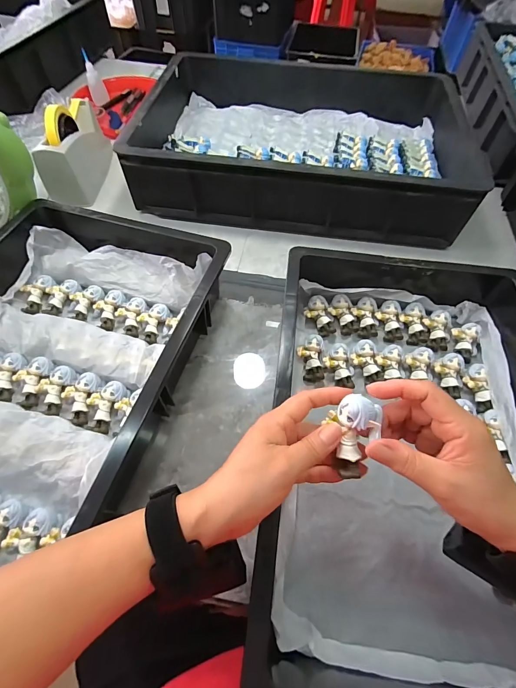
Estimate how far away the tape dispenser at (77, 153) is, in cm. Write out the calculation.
Edges: (72, 99), (72, 206)
Physical span ~ 20.0 cm
Span in the image = 206 - 99 = 107 px
Focal length ~ 320 px
Distance from the camera = focal length * physical span / span in the image = 320 * 20.0 / 107 = 59.8 cm
